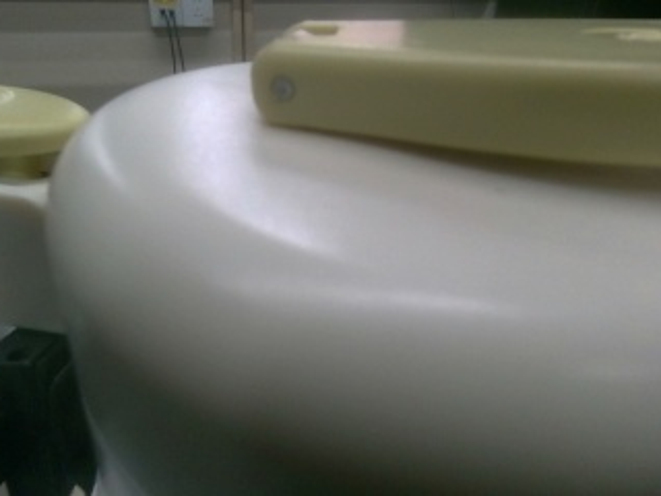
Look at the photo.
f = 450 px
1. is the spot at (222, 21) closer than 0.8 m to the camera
no
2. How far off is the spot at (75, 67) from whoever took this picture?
1.18 m
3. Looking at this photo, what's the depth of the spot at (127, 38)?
1.20 m
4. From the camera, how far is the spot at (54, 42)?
1.13 m
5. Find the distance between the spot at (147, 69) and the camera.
1.26 m
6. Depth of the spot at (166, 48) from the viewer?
1.26 m
